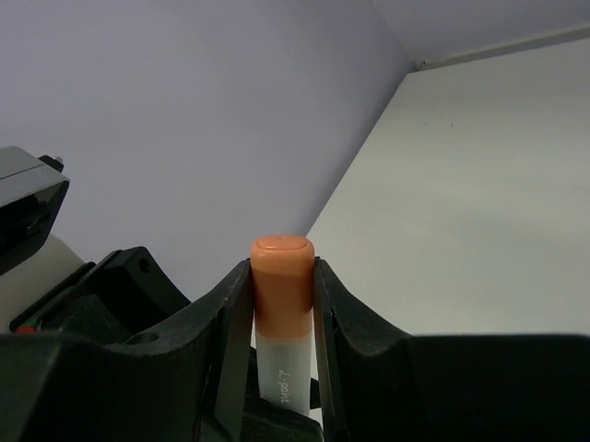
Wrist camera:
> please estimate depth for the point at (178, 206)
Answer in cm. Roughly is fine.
Depth: 58 cm.
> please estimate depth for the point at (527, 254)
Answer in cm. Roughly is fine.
Depth: 37 cm.
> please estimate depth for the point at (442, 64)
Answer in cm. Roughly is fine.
Depth: 68 cm.
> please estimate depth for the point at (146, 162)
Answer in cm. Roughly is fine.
Depth: 55 cm.
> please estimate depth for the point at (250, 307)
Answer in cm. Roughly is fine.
Depth: 13 cm.
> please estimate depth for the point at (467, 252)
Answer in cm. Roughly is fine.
Depth: 42 cm.
